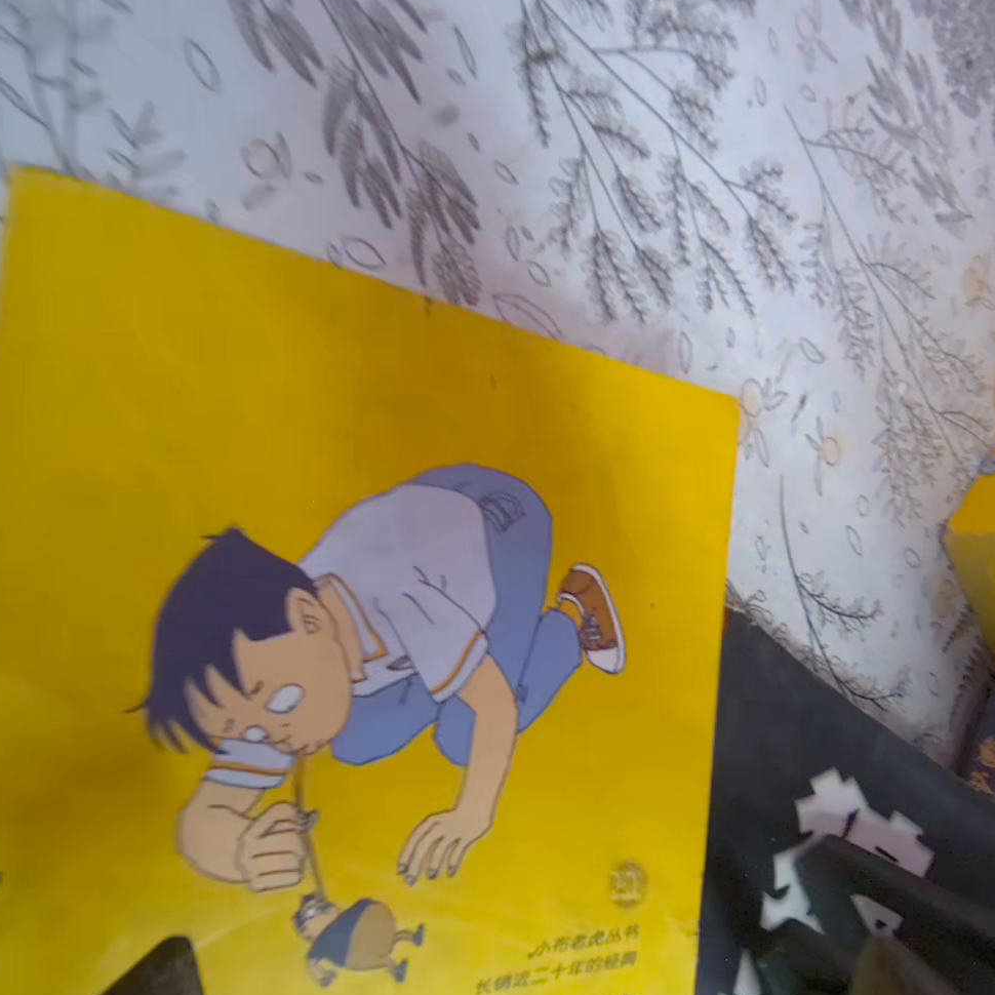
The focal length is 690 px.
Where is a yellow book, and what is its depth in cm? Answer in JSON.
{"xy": [324, 714], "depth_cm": 12.9}
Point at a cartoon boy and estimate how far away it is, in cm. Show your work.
Pixel: (392, 637)
Edges: (199, 743), (618, 621)
Size in pixels = √((618 − 199)² + (743 − 621)²) = 436 px
Actual size ≈ 8.4 cm
Depth = focal length × actual size / size in pixels = 690 × 8.4 / 436 = 13.3 cm
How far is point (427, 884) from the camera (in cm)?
13.5
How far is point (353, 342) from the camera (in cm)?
12.8
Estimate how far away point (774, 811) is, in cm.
18.6
